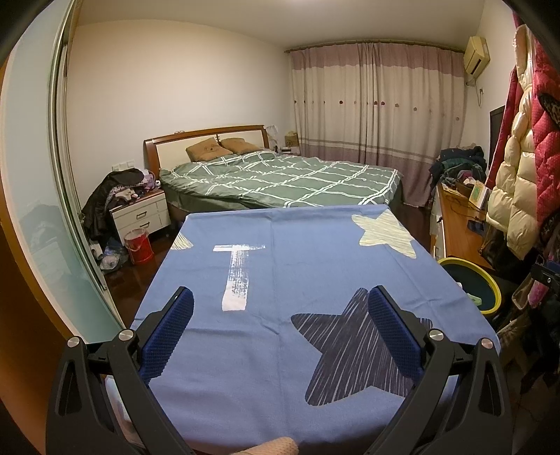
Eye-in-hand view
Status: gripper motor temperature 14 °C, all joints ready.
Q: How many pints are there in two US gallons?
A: 16 pints
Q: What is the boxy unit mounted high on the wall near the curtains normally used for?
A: Cooling the room's air
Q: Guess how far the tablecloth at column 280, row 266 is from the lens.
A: 16.8 inches
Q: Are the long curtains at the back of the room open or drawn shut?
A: Drawn shut
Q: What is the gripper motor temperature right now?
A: The gripper motor temperature is 14 °C.
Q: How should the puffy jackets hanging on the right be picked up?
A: Grip them gently by the collar or a thick fold so the soft fabric doesn't tear.
